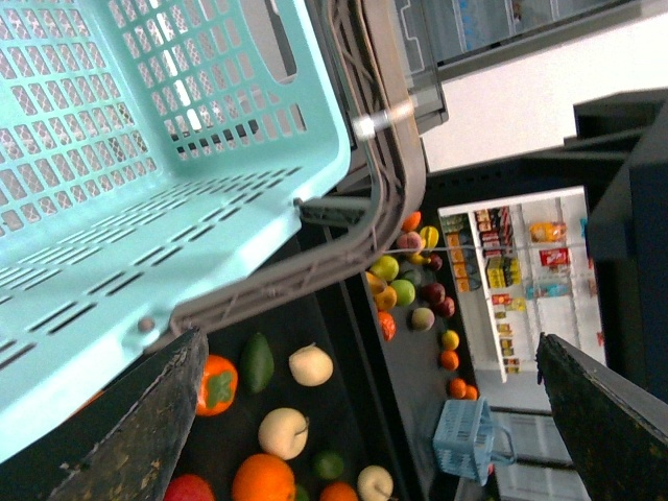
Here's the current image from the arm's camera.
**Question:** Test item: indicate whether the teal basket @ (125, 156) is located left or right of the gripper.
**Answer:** left

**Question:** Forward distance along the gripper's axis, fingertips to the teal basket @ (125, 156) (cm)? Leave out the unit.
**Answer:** 29.7

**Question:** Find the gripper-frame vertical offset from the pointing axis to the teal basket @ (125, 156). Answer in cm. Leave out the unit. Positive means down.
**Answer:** 4.1

